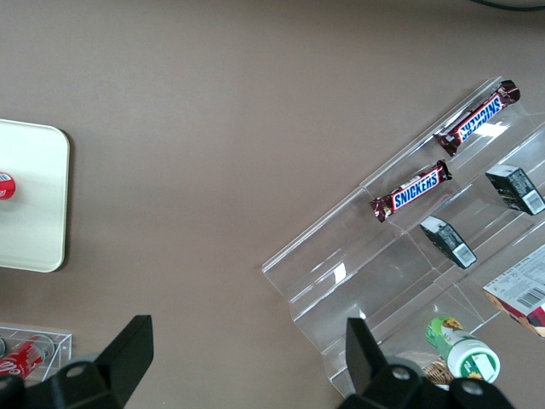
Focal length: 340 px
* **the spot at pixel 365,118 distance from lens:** 23.1 in
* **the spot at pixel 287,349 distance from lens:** 25.2 in
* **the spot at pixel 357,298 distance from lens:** 24.4 in
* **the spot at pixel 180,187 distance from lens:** 23.7 in
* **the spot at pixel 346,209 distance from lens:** 23.6 in
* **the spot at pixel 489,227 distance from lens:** 23.5 in
